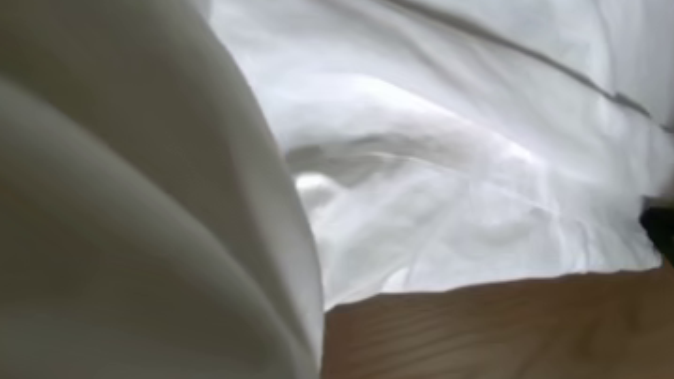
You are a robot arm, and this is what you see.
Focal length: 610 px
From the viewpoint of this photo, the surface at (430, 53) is 24.2 cm away.
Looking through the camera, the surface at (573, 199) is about 36.6 cm away.
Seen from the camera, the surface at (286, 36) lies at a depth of 19.8 cm.
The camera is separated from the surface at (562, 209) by 36.1 cm.
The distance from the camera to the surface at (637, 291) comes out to 51.3 cm.
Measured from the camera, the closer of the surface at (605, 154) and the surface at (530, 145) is the surface at (530, 145).
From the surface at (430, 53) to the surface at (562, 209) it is 16.4 cm.
